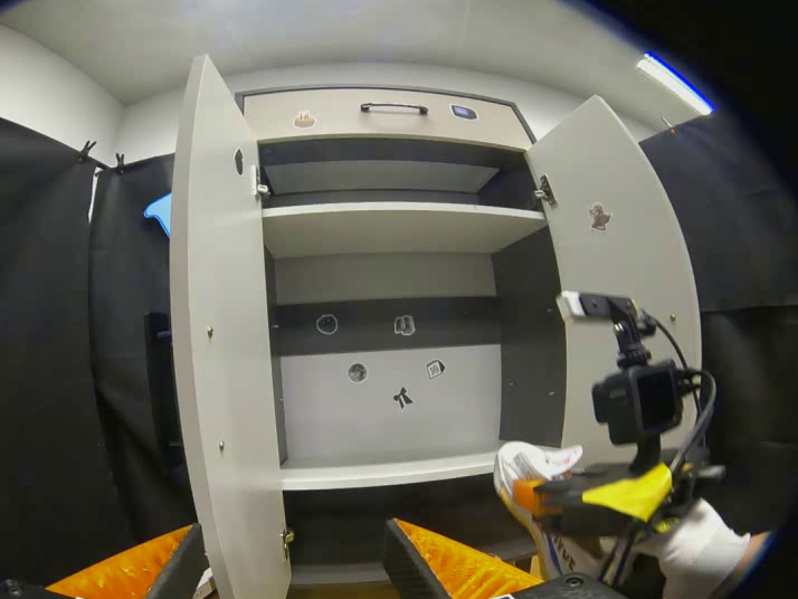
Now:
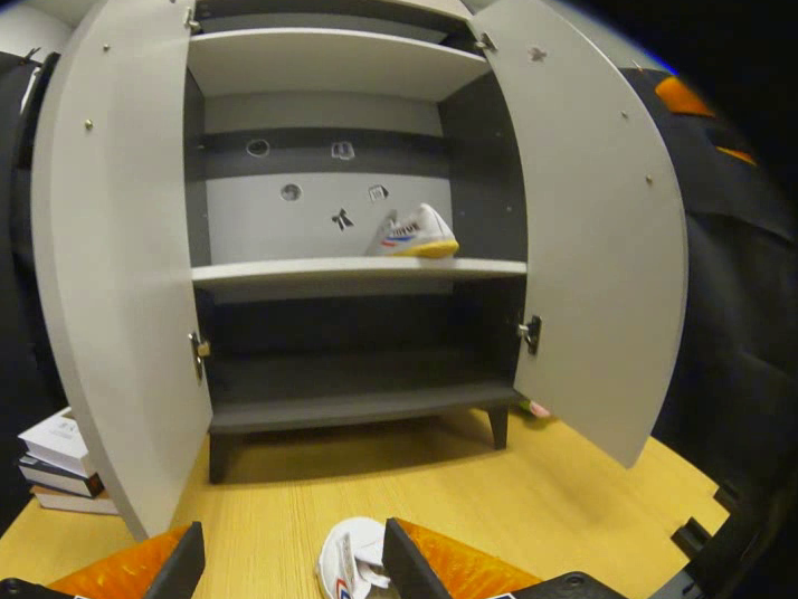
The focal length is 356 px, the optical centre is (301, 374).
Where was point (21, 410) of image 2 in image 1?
[101, 529]
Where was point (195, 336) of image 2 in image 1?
[284, 528]
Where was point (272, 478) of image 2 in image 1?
out of view
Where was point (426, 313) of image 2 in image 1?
hidden
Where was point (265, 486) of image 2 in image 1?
out of view
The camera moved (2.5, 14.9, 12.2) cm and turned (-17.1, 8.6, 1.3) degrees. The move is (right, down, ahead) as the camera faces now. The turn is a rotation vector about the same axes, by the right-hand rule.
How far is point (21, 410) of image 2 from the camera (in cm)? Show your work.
Match in image 1: (101, 529)
Lens distortion: too large to triangulate
Depth by eye ≈ 68.3 cm
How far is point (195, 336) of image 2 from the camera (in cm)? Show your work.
Match in image 1: (284, 528)
Lens distortion: too large to triangulate
Depth by eye ≈ 37.8 cm
